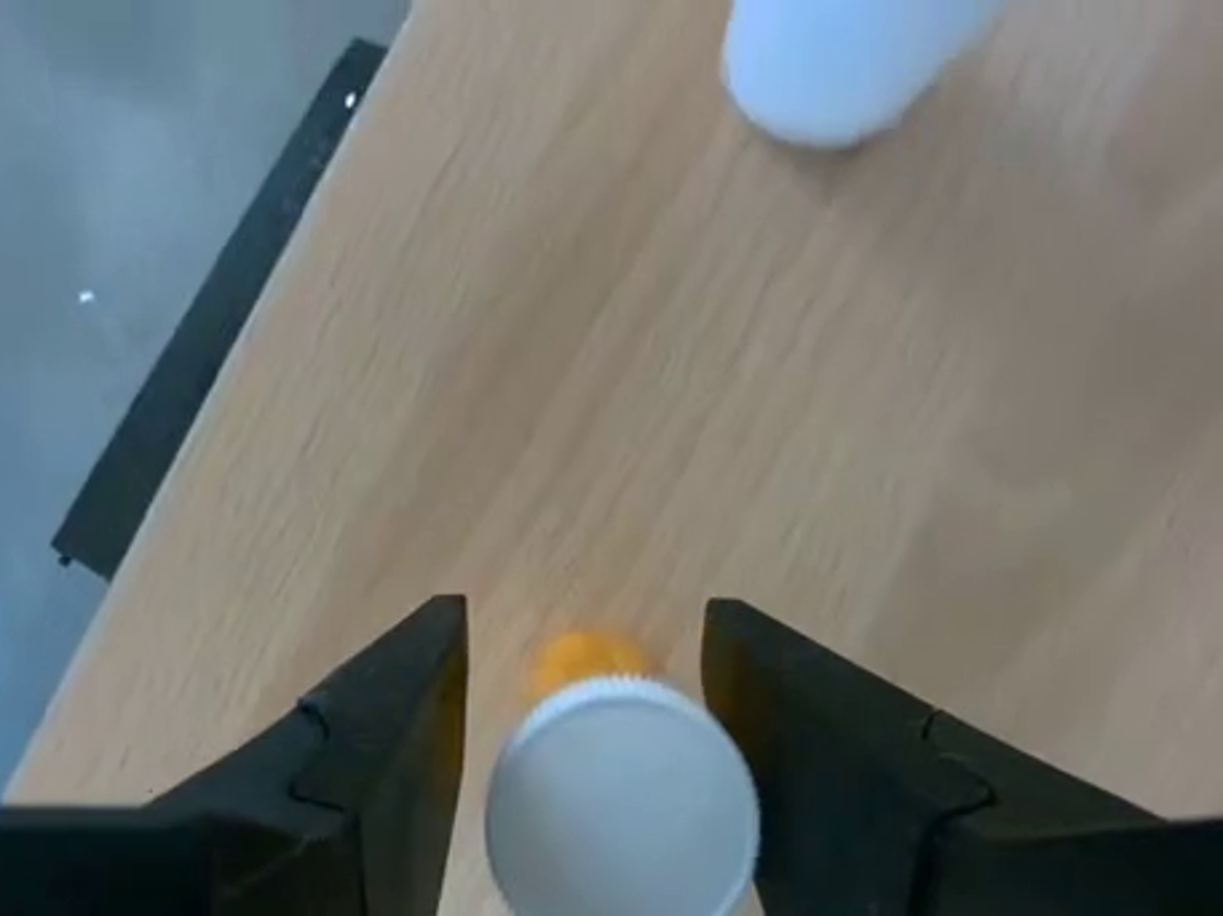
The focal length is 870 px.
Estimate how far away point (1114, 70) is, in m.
0.141
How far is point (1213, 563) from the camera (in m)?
0.138
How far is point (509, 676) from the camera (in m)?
0.141
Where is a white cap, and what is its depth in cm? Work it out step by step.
Location: (616, 802)
Endpoints: (488, 820), (756, 820)
Size in pixels = 756 - 488 = 268 px
True size ~ 2.4 cm
Depth = focal length * true size / size in pixels = 870 * 2.4 / 268 = 7.8 cm
